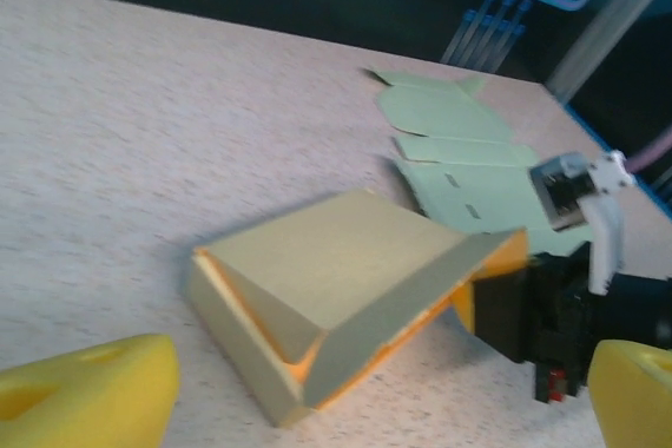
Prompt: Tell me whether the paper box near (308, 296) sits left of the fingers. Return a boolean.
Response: true

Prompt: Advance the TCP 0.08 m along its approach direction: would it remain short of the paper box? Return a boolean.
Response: true

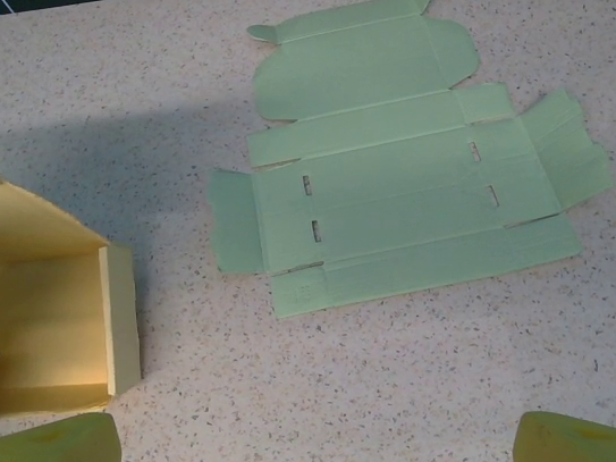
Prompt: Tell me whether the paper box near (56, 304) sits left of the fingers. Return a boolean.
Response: true

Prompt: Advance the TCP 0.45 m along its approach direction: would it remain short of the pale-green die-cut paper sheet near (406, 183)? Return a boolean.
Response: false

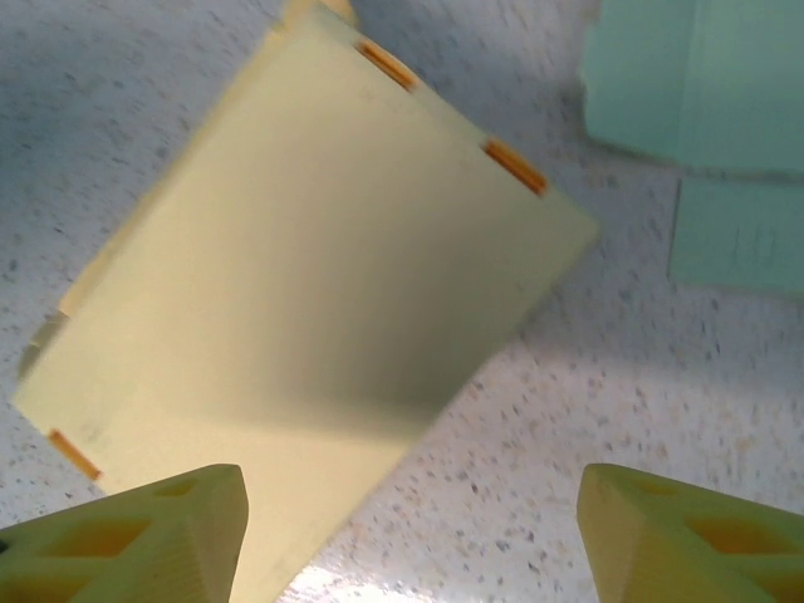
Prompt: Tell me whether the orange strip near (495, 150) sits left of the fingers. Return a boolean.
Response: false

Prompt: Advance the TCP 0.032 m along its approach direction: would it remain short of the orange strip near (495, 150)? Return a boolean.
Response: true

